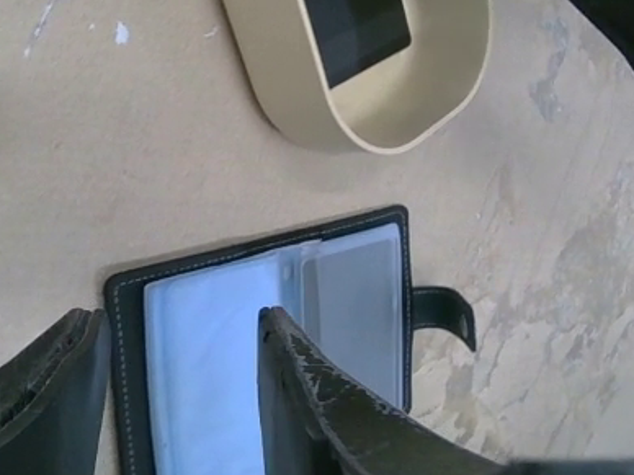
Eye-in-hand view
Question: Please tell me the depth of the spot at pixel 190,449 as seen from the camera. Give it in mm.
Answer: About 256 millimeters from the camera.

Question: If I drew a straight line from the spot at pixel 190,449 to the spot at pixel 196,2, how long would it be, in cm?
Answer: Close to 16 centimeters.

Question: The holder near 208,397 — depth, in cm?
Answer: Looks like 26 centimeters.

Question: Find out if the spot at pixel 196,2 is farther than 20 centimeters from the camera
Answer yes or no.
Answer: Yes.

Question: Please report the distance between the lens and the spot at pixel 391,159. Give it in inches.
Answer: Approximately 13 inches.

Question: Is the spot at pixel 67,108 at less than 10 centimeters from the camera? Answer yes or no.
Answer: No.

